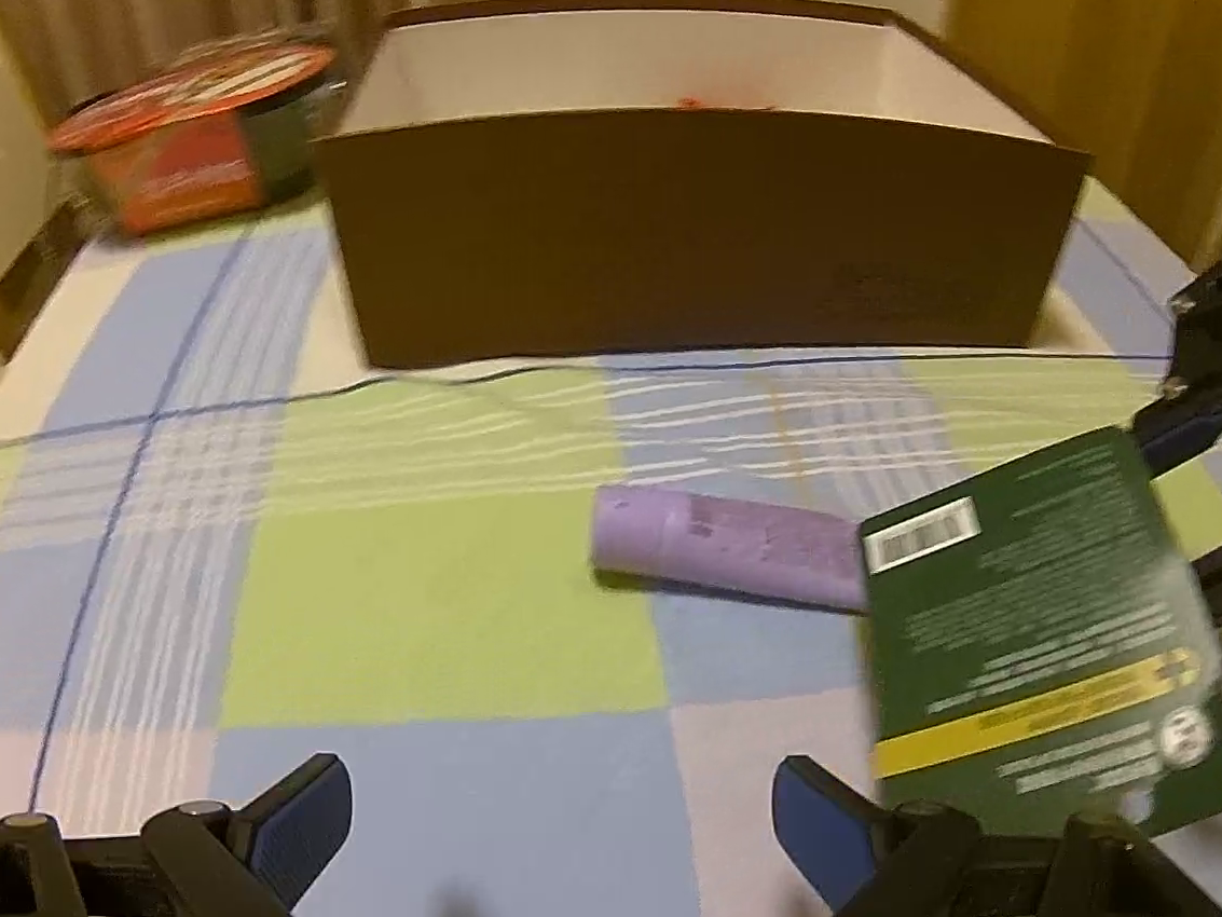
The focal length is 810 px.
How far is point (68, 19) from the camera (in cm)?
105.8
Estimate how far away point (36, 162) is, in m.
0.94
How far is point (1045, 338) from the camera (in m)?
0.36
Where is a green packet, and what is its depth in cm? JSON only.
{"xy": [1044, 655], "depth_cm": 16.9}
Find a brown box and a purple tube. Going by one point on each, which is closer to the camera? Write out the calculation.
Brown box: at (577, 173), depth ~ 28.3 cm
Purple tube: at (744, 548), depth ~ 25.2 cm
Depths: 25.2 < 28.3
Answer: purple tube
